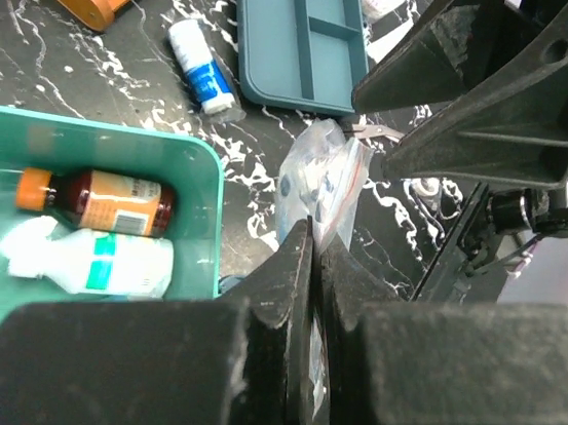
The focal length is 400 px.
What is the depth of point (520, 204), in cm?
55.2
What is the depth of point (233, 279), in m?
0.362
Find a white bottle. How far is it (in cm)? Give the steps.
Position in the image: (89, 261)
Opposite edges: (89, 292), (92, 230)
Apparent size = sqrt((92 - 89)^2 + (292 - 230)^2) = 62 px
Actual size: about 4.3 cm
Distance = focal length * actual size / apparent size = 400 * 4.3 / 62 = 27.7 cm
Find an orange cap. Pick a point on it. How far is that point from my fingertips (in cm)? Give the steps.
Where the fingertips would meet: pixel (316, 232), depth: about 14.9 cm
Orange cap: pixel (35, 179), depth: about 26.8 cm
Forward = object depth - fingertip depth = 26.8 - 14.9 = 11.9 cm
Right of the fingertips: about -19.1 cm
Down from the fingertips: about -2.0 cm
Total distance = sqrt(forward^2 + right^2 + down^2) = sqrt(11.9^2 + (-19.1)^2 + (-2.0)^2) = 22.6 cm
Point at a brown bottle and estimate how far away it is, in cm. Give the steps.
Position in the image: (97, 199)
Opposite edges: (90, 228), (98, 171)
Apparent size = sqrt((98 - 90)^2 + (228 - 171)^2) = 58 px
Actual size: about 4.1 cm
Distance = focal length * actual size / apparent size = 400 * 4.1 / 58 = 28.3 cm
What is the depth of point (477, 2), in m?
0.190
